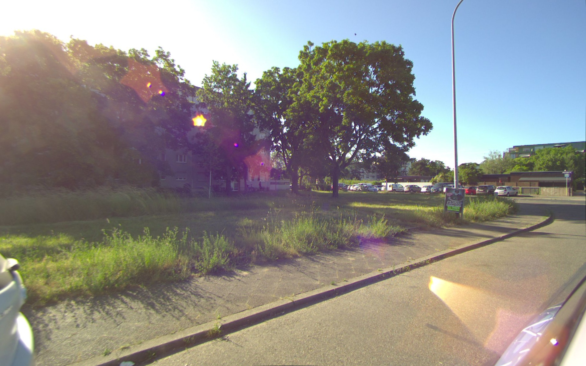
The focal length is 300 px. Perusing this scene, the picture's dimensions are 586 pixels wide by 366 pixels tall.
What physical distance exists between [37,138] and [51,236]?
1672 cm

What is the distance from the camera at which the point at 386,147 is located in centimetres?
2310

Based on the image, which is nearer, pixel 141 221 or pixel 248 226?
pixel 248 226

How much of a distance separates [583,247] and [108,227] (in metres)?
12.3

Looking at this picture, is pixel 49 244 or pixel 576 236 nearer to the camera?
pixel 49 244

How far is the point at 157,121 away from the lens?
2894 cm

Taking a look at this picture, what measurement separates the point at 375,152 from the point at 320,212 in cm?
1731

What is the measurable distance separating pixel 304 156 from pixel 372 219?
19.0 meters

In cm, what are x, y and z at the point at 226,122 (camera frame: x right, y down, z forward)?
(-773, -674, 3734)

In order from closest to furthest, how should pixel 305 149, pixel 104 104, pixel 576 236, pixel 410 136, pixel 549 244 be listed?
1. pixel 549 244
2. pixel 576 236
3. pixel 104 104
4. pixel 410 136
5. pixel 305 149

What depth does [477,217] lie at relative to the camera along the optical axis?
40.2ft

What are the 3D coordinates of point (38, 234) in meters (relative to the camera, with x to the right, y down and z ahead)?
(-6.07, 1.28, 7.36)

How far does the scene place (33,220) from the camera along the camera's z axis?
9718 millimetres

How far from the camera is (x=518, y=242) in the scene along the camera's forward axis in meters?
7.88

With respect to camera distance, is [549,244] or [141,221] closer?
[549,244]

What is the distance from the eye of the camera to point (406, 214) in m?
11.8

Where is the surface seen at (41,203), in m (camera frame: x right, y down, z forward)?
(-8.48, 0.78, 10.37)

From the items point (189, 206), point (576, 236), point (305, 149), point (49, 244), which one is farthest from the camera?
point (305, 149)

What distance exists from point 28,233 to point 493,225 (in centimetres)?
1428

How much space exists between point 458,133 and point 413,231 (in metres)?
4.87

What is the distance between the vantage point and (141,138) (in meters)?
23.7

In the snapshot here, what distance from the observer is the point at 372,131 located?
84.6 feet

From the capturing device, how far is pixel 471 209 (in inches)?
509
